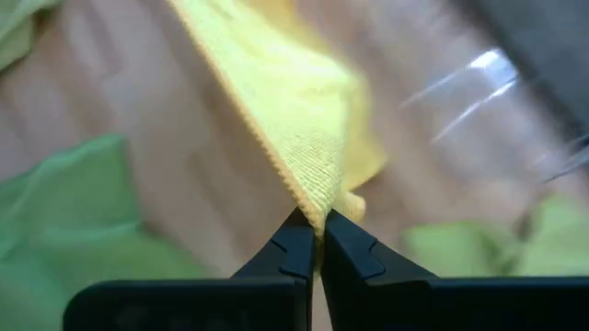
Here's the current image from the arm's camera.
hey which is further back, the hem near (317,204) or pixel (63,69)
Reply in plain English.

Between the hem near (317,204) and pixel (63,69), the object deeper in the scene is pixel (63,69).

